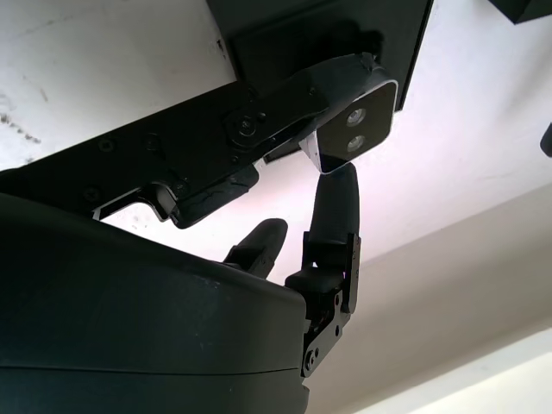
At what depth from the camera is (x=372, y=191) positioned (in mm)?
383

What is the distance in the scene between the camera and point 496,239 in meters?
0.771

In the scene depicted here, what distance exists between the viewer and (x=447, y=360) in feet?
2.358

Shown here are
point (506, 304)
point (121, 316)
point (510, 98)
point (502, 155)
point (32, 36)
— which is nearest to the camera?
point (121, 316)

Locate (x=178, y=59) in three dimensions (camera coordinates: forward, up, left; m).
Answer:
(0.166, 0.073, 0.052)

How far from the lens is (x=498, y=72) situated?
0.892 feet

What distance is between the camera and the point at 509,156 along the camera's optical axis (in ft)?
1.462

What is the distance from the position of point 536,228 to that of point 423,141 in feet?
2.122

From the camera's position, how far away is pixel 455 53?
0.233 m

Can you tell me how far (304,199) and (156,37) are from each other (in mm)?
211

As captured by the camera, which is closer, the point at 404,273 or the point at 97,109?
the point at 97,109

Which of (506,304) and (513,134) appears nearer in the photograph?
(513,134)

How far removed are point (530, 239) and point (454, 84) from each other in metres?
0.700

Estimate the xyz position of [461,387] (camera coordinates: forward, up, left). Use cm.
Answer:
(63.0, -33.8, -33.5)

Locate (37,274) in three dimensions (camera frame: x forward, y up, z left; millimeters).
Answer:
(47, -9, 35)

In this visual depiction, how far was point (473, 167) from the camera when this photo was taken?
17.07 inches

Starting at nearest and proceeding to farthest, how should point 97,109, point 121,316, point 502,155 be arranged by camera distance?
1. point 121,316
2. point 97,109
3. point 502,155

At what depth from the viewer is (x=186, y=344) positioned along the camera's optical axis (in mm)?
63

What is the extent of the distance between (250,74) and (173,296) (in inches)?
4.09

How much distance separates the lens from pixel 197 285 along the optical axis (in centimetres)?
6.5

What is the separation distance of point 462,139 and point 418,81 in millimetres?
141

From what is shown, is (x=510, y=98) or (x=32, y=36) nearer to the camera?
(x=32, y=36)

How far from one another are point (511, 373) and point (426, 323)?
0.599ft
